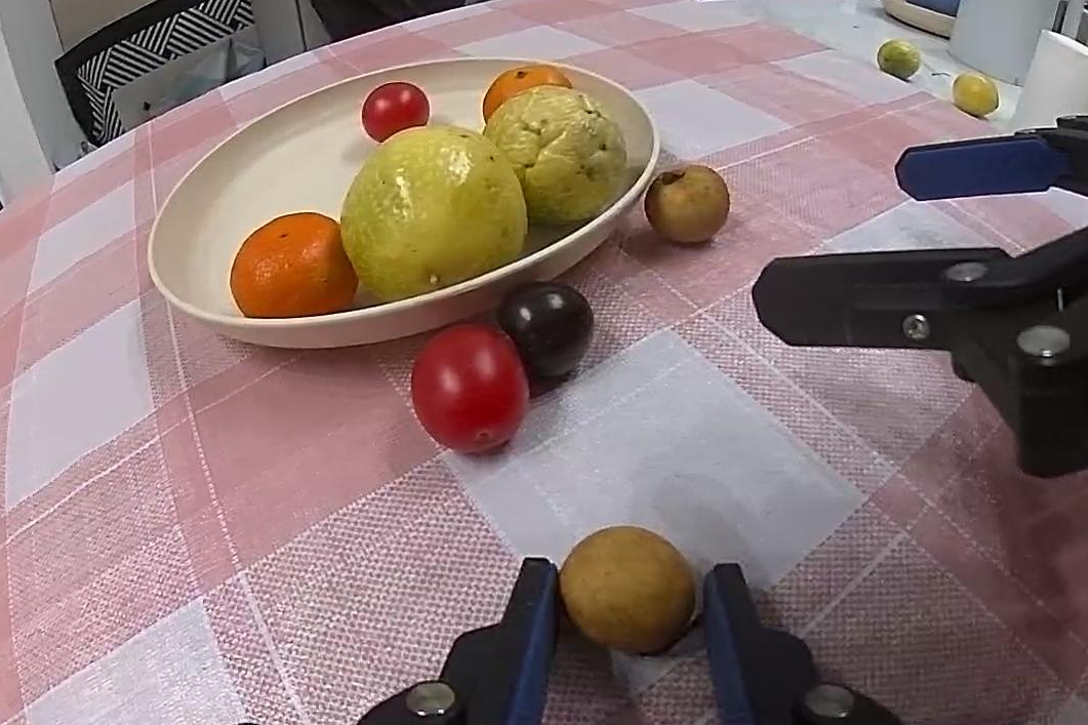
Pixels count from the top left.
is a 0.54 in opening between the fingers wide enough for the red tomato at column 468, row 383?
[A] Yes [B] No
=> [B]
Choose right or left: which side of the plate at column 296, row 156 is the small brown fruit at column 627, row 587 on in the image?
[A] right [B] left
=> [A]
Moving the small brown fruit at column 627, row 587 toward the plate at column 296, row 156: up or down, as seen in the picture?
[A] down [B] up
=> [B]
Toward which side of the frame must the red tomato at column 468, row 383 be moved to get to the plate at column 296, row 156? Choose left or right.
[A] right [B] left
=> [B]
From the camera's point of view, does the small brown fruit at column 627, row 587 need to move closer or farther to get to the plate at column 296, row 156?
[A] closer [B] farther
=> [B]
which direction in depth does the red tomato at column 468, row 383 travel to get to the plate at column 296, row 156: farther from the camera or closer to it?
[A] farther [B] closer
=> [A]
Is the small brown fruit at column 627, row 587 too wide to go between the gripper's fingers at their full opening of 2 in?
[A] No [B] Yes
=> [A]
